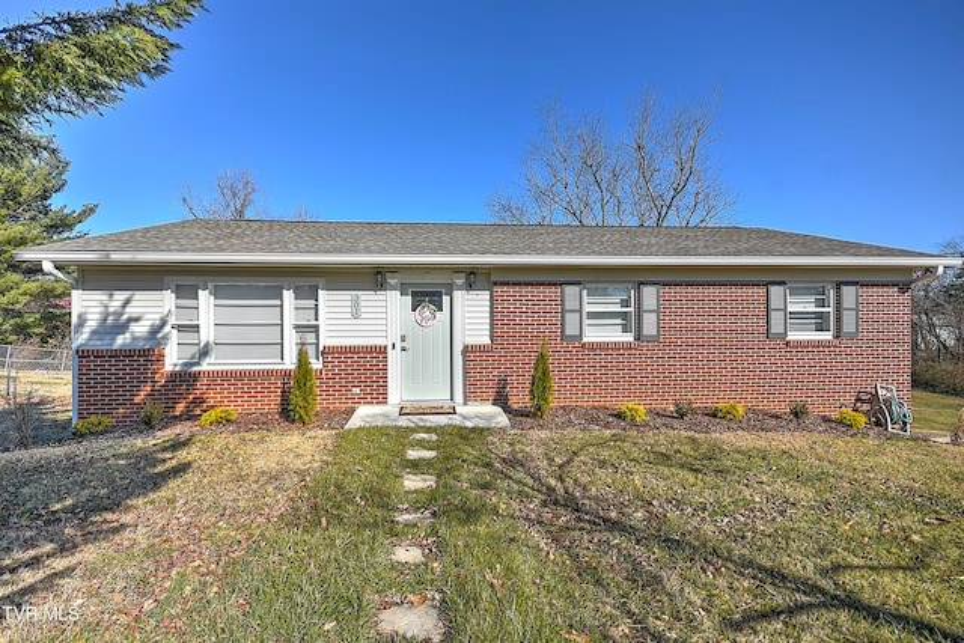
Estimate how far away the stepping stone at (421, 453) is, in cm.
516.0
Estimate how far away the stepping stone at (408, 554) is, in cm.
299.0
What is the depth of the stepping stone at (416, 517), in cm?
356.6
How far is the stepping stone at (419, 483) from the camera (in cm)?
431.2
